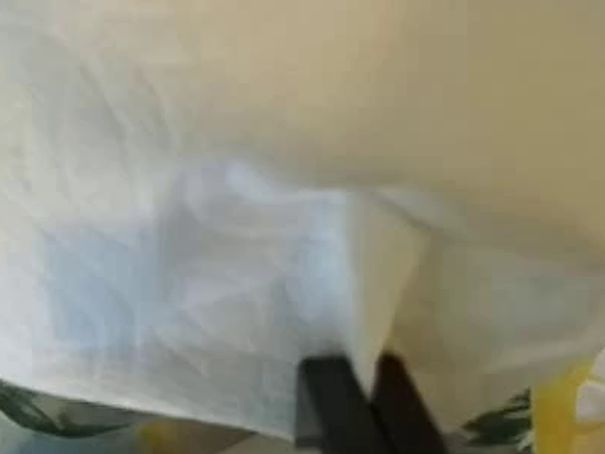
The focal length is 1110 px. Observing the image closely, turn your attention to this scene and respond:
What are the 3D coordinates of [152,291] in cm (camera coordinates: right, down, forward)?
(-2.4, 1.0, 17.3)

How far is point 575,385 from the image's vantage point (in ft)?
1.116

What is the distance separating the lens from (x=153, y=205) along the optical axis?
169 millimetres

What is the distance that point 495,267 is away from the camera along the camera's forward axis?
17.5cm

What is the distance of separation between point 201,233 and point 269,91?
0.078 ft

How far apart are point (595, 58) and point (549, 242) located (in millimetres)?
28

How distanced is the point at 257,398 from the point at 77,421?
0.508 feet

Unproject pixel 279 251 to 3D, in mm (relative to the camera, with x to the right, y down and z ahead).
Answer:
(-4, 4, 169)

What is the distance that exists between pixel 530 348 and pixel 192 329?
0.173 ft

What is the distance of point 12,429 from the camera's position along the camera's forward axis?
0.315 m

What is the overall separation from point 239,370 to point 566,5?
0.072 m

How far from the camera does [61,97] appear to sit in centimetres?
16.5

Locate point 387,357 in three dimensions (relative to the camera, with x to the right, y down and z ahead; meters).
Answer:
(0.012, 0.019, 0.165)

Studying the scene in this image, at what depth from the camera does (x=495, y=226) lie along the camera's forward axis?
0.173 meters

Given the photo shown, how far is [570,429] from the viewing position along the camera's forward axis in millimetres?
346

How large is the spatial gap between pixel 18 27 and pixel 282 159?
0.043 m

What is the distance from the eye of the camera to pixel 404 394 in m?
0.154

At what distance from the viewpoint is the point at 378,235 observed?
16.7 centimetres
